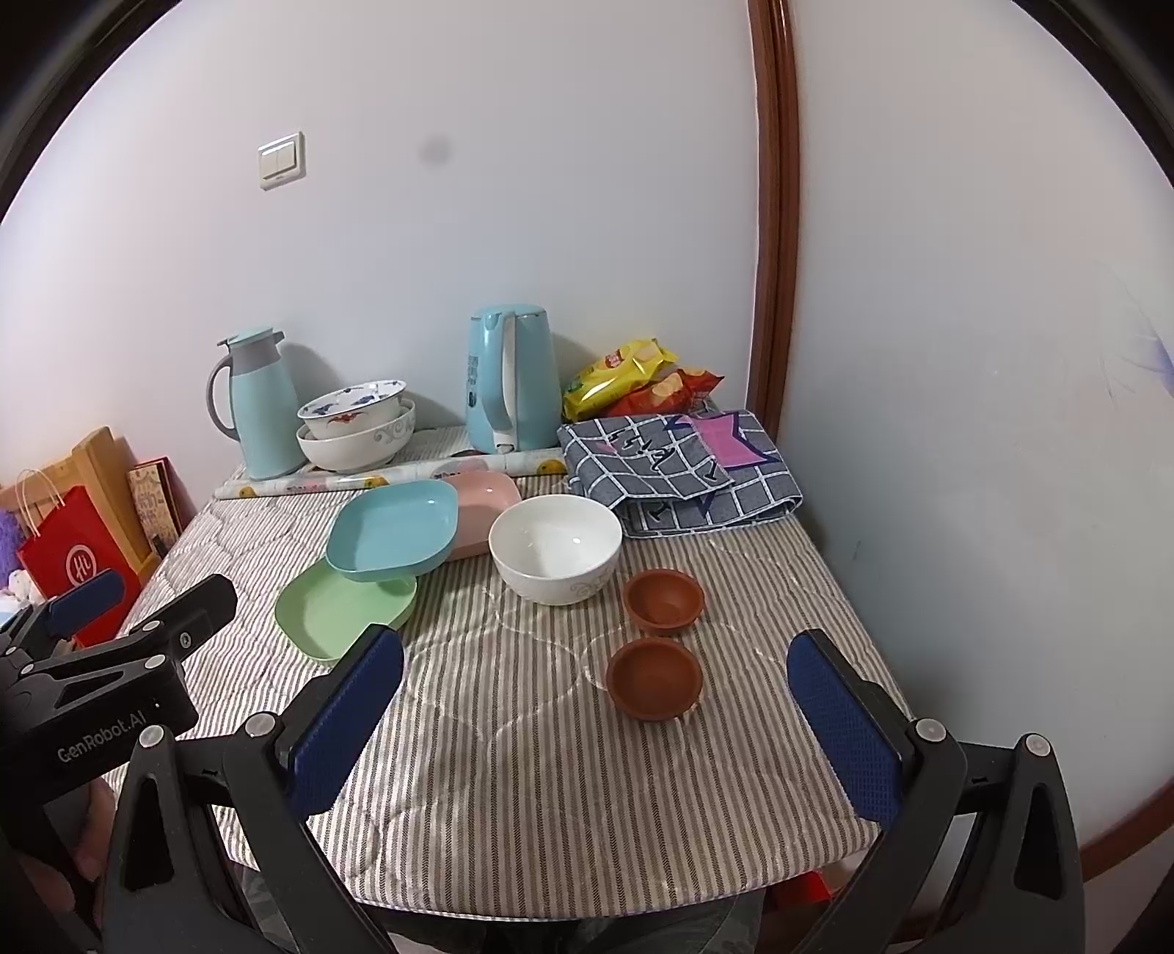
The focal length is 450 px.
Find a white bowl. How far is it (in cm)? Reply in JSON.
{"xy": [556, 544], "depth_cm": 45.1}
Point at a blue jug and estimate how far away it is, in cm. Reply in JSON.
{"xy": [263, 398], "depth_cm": 54.7}
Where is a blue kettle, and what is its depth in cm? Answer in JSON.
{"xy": [515, 398], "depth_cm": 57.8}
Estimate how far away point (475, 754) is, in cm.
28.7
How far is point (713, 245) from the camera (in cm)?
63.8
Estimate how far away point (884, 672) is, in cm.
32.8
